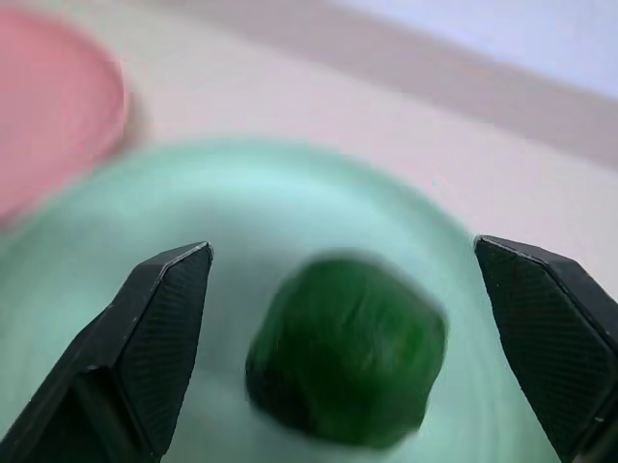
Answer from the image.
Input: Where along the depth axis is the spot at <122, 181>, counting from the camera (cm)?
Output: 15.9 centimeters
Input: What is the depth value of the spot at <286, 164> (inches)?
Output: 8.0 inches
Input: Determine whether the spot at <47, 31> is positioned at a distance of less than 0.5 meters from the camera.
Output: yes
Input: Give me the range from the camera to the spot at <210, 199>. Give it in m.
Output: 0.180 meters
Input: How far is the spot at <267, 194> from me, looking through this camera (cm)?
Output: 19.5 centimeters
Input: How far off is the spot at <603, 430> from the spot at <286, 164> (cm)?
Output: 16.6 centimeters
